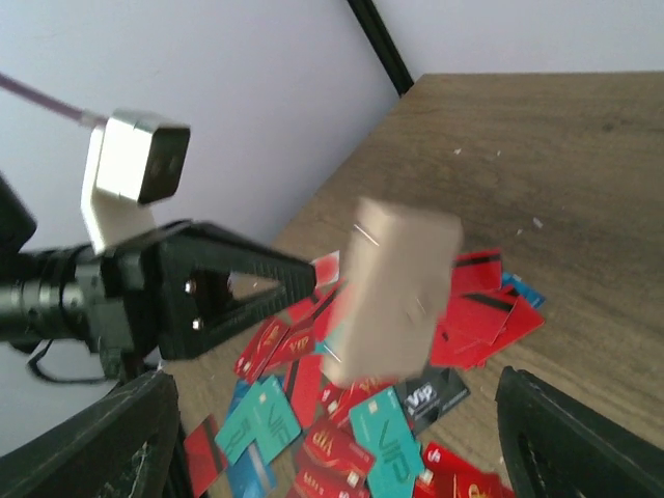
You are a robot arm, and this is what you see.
Camera-to-point (330, 75) range in inches? -> Roughly 28.8in
Point (365, 74) — depth in inches? -> Roughly 30.4in
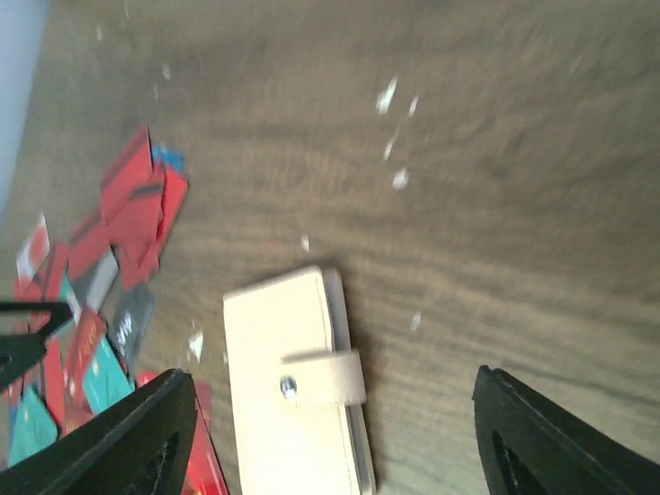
Camera-to-point (534, 174) range in inches? -> Roughly 6.2in
Point (197, 83) — depth in inches? -> Roughly 12.4in
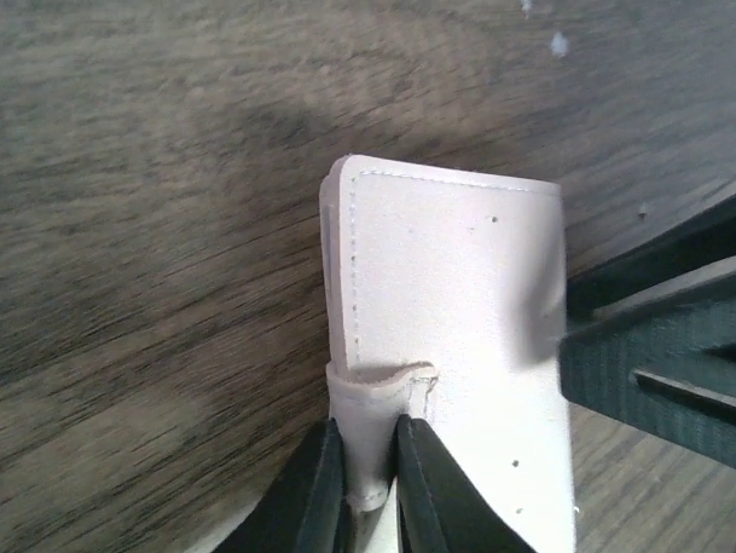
Camera-to-point (563, 202) range in inches? -> Roughly 5.9in
Point (359, 291) — depth in inches? -> Roughly 3.5in
